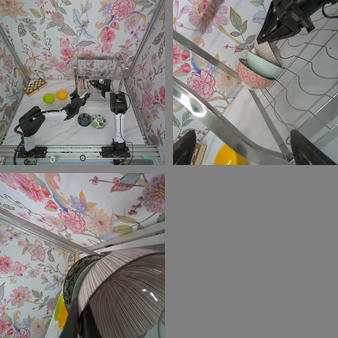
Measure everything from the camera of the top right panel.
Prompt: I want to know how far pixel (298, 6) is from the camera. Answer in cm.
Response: 16.3 cm or so.

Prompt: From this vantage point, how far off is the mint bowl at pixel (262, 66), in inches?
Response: It's roughly 9.5 in from the lens.

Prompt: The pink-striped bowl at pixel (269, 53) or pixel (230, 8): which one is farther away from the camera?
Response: Pixel (230, 8) is further away.

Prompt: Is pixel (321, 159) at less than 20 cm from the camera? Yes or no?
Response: Yes.

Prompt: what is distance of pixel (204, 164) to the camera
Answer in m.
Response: Somewhere near 0.405 m.

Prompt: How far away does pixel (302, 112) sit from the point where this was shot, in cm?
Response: Estimated at 23.8 cm.

